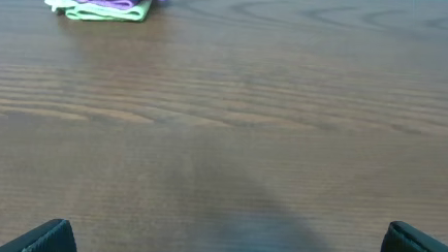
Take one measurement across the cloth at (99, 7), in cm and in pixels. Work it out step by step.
Real size ~ 13.8 cm
Edges: (44, 1), (146, 13)
Size in pixels = sqrt((146 - 44)**2 + (13 - 1)**2) = 103 px
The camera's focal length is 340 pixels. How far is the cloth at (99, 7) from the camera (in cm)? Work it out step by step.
Distance from the camera = focal length * real size / size in pixels = 340 * 13.8 / 103 = 45.6 cm
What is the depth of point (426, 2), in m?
0.59
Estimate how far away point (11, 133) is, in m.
0.30
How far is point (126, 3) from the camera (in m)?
0.43
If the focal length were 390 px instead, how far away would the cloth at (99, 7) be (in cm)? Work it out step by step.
Distance from the camera = focal length * real size / size in pixels = 390 * 13.8 / 103 = 52.3 cm
